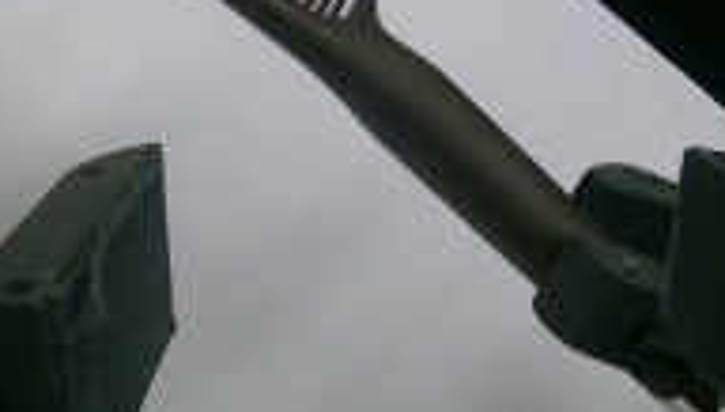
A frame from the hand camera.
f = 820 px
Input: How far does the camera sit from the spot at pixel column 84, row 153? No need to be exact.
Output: Around 26 cm.
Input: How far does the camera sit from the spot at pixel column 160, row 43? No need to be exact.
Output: Around 30 cm.
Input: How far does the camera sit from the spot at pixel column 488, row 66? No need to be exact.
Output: Around 38 cm.
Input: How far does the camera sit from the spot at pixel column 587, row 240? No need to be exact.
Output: Around 16 cm.
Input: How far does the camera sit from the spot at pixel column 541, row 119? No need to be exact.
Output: Around 37 cm.
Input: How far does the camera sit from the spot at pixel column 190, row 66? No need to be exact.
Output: Around 30 cm.
